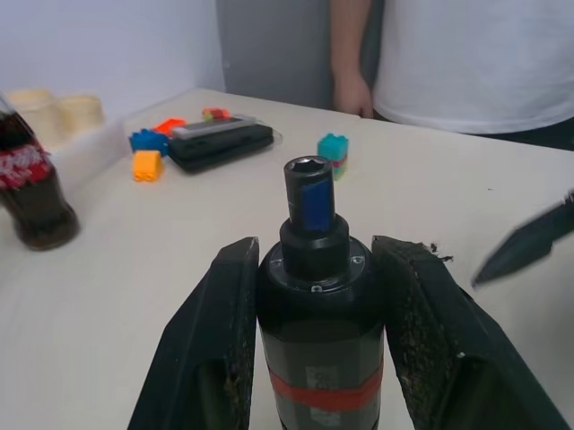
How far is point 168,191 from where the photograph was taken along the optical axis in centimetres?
46.3

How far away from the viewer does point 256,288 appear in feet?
0.284

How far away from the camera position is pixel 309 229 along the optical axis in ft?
0.264

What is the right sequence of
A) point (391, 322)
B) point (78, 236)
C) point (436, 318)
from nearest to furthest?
point (436, 318), point (391, 322), point (78, 236)

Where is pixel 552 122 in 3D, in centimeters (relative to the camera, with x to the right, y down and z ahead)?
(44.9, -16.8, 59.7)

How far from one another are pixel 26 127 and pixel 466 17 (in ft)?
2.001

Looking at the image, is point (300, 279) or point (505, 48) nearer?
point (300, 279)

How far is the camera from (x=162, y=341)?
6.5 cm

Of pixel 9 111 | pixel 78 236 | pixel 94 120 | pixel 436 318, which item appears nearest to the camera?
pixel 436 318

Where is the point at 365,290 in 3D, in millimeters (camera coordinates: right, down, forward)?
(18, 16, 81)

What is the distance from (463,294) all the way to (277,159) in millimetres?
479

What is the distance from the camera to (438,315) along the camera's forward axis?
6.2cm

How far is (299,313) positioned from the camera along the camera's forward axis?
8.0 centimetres

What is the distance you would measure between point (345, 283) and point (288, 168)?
2.9 centimetres

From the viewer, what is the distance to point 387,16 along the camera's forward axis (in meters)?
0.623

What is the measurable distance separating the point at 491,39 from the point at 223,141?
0.446 meters

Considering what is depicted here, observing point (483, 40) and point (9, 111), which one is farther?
point (483, 40)

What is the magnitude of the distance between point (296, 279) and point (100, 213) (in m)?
0.411

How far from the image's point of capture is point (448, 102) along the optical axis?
0.625 metres

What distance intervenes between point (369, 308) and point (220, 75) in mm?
936

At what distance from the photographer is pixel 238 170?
505 millimetres

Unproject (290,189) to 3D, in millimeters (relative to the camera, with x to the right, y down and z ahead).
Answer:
(0, -7, 81)

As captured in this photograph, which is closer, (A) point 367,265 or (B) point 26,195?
(A) point 367,265
